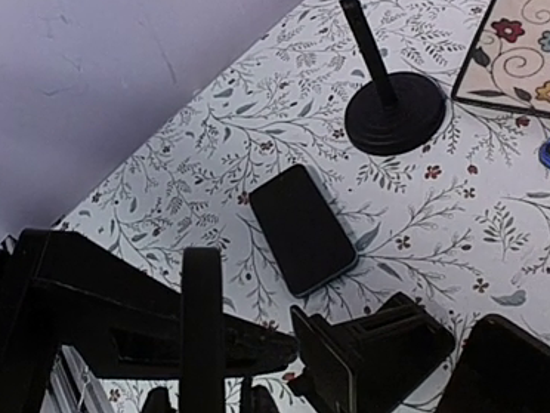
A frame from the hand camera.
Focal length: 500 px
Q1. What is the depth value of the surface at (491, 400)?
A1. about 0.233 m

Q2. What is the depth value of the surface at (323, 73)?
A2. about 0.632 m

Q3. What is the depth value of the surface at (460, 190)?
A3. about 0.443 m

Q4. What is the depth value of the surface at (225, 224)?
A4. about 0.546 m

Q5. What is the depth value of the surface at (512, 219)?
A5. about 0.402 m

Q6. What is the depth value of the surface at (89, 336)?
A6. about 0.145 m

